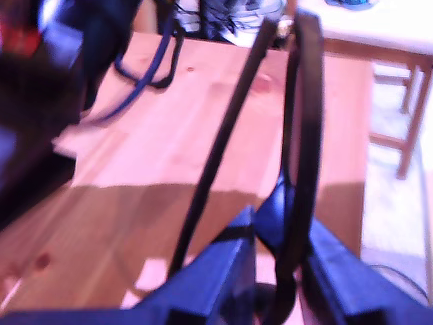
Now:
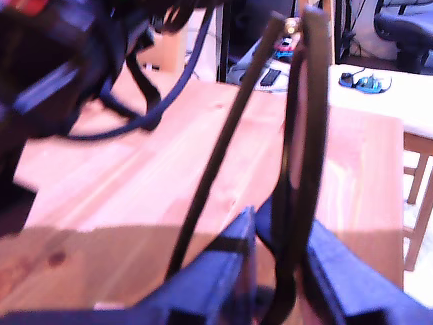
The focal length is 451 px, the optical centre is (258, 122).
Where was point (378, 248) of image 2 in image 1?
[340, 217]
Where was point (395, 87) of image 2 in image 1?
[383, 0]
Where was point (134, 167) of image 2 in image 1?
[109, 151]
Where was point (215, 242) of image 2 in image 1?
on the gripper
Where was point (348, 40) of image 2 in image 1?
out of view
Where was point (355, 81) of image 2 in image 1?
out of view
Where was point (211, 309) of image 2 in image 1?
on the gripper
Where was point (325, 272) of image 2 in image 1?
on the gripper
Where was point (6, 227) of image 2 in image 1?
moved
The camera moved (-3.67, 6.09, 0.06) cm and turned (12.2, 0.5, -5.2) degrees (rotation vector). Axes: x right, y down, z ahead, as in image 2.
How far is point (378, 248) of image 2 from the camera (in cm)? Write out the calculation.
In image 1: (340, 217)
Lens distortion: small
Corrected for the turn = (340, 217) rotated by (-12.2, -0.5, 5.2) degrees = (328, 331)
Shift in y = 331 - 248 = 83 px
Pixels from centre = 331 - 122 = 209 px
Depth = (focal length · move down - pixels from centre · move ahead) / shift = (451 · 6.09 - 209 · 0.06) / 83 = (2746.59 - 12.54) / 83 = 2734.05 / 83 = 32.9 cm
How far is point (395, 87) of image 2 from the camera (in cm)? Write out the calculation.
In image 1: (383, 0)
Lens distortion: small
Corrected for the turn = (383, 0) rotated by (-12.2, -0.5, 5.2) degrees = (381, 110)
Shift in y = 110 - 87 = 23 px
Pixels from centre = 110 - 122 = -12 px
Depth = (focal length · move down - pixels from centre · move ahead) / shift = (451 · 6.09 - (-12) · 0.06) / 23 = (2746.59 - (-0.72)) / 23 = 2747.31 / 23 = 119.4 cm
